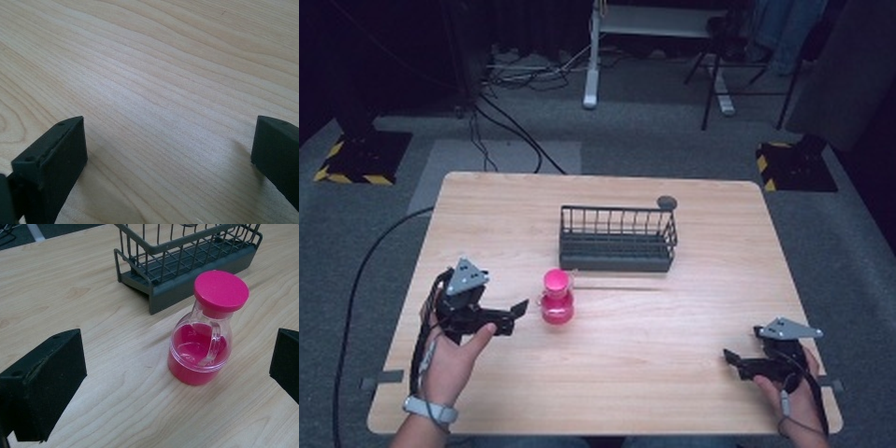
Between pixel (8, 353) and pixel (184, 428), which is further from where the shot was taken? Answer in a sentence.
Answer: In this photo, of pixel (184, 428) and pixel (8, 353), the more distant one is pixel (8, 353).
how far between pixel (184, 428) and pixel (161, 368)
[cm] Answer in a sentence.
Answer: The straight-line distance between pixel (184, 428) and pixel (161, 368) is 7.1cm.
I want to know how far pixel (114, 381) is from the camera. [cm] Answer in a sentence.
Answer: The camera depth at pixel (114, 381) is 23.4cm.
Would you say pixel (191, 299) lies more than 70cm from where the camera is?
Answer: nope
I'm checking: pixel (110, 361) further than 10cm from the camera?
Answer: yep
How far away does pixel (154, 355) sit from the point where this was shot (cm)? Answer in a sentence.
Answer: Seen from the camera, pixel (154, 355) lies at a depth of 25.4cm.
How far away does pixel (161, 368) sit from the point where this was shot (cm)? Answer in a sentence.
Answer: The camera depth at pixel (161, 368) is 24.4cm.
